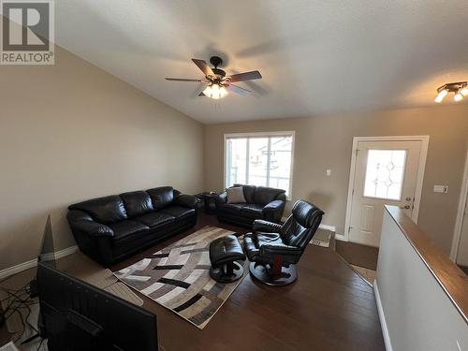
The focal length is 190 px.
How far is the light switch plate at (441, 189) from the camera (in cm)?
304.6
